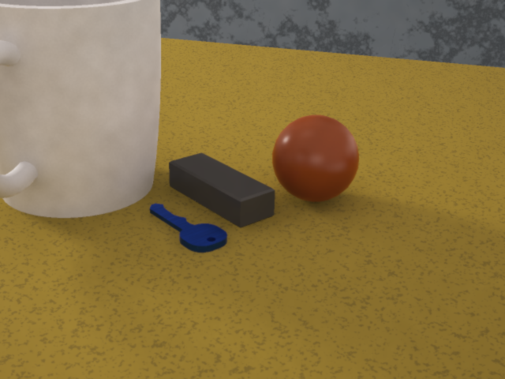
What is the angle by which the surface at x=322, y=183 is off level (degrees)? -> 78°
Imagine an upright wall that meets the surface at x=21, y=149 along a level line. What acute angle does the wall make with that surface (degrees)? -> 5°
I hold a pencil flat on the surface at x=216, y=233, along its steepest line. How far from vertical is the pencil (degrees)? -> 90°
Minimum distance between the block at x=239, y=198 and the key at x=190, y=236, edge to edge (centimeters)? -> 1 cm
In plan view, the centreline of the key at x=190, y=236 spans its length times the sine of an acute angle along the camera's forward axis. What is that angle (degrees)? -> 50°
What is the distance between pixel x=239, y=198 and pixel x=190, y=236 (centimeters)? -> 3 cm
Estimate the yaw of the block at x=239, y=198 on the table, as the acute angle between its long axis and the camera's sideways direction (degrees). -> 50°
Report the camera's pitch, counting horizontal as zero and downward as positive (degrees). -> 25°
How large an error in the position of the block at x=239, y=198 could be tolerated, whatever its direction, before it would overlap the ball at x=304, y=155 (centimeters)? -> 1 cm
